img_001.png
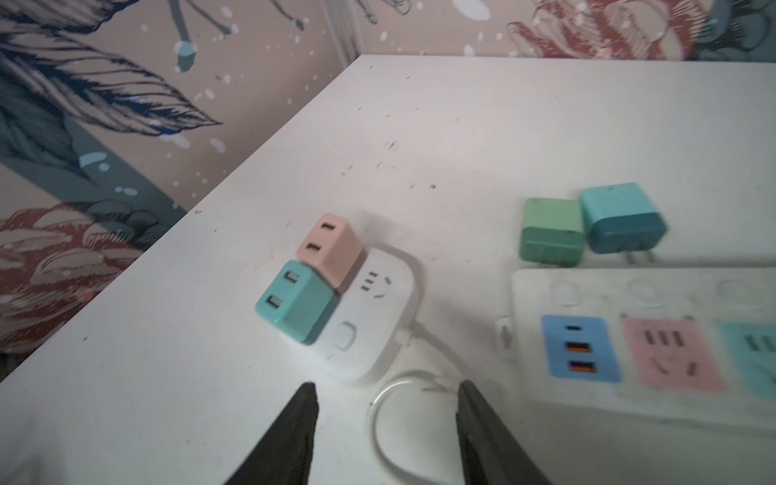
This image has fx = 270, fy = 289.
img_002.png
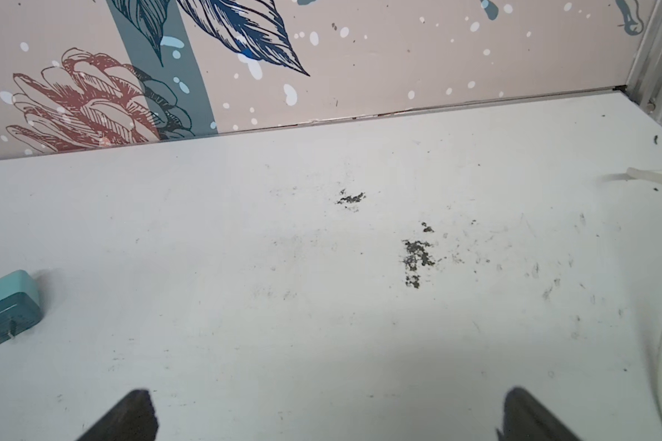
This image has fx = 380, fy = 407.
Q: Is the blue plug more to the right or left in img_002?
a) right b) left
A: b)
